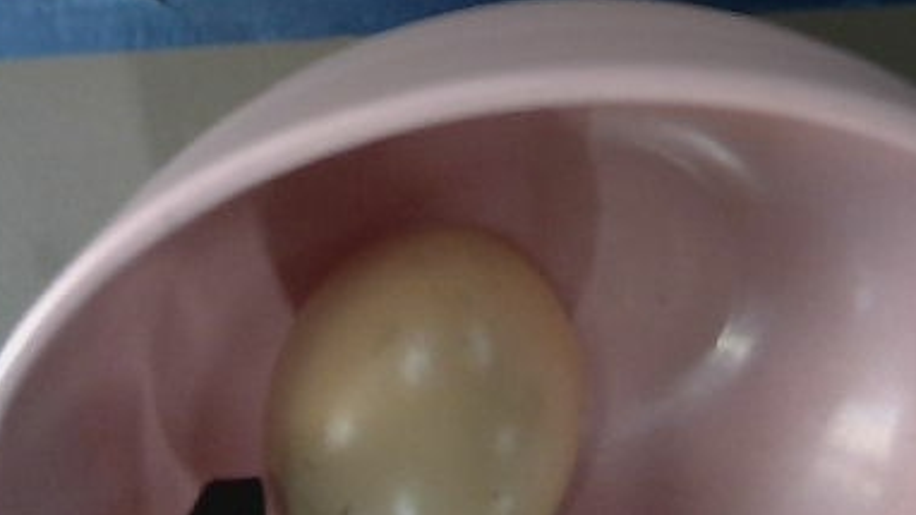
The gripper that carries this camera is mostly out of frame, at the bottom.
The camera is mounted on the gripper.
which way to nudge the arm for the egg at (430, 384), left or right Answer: Left
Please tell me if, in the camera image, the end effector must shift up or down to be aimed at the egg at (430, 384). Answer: Up
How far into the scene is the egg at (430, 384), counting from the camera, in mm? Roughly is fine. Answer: 139 millimeters
